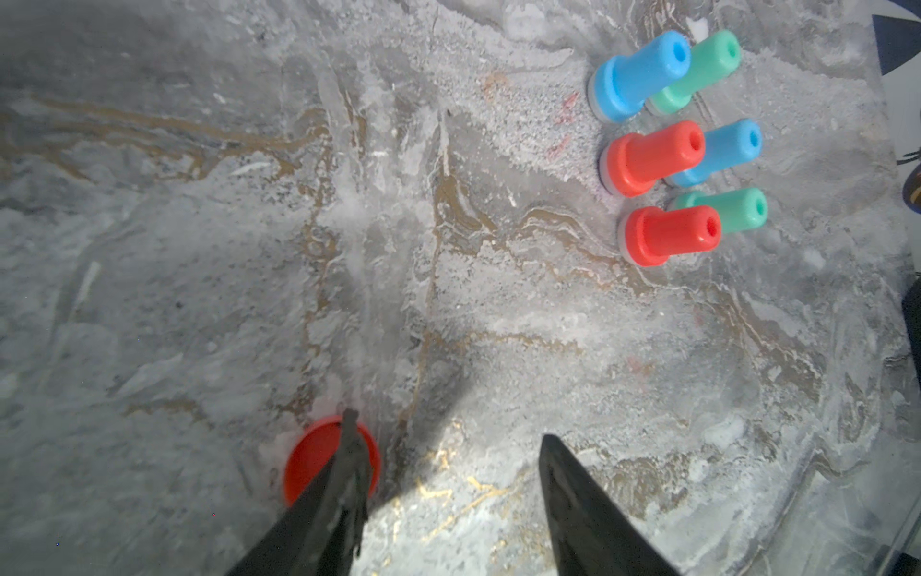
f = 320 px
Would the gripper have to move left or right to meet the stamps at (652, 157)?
right
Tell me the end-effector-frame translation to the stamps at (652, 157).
right by 8.2cm; up by 6.7cm; forward by 7.6cm
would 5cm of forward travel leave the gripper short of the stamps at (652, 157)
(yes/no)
yes
